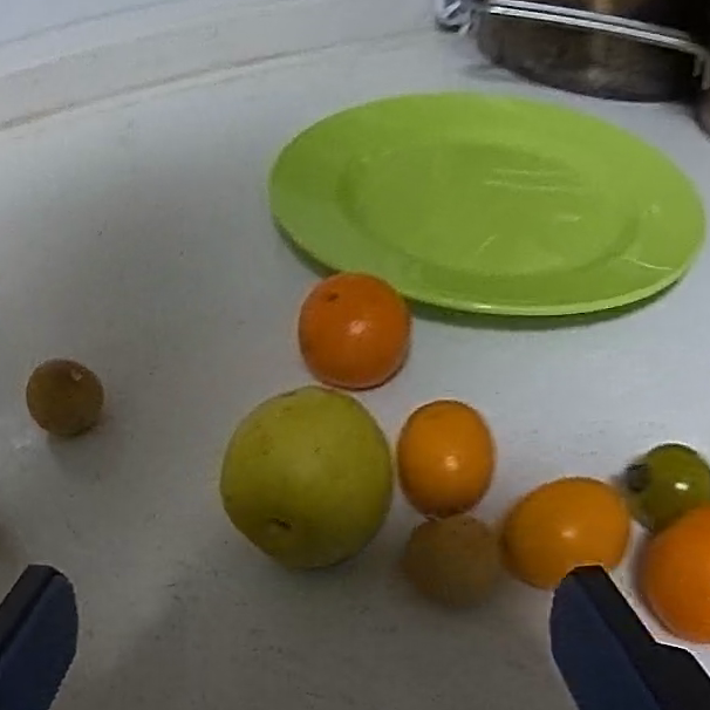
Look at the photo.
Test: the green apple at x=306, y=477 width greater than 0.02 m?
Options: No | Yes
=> Yes
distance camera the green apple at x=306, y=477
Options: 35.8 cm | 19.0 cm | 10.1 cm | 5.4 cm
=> 19.0 cm
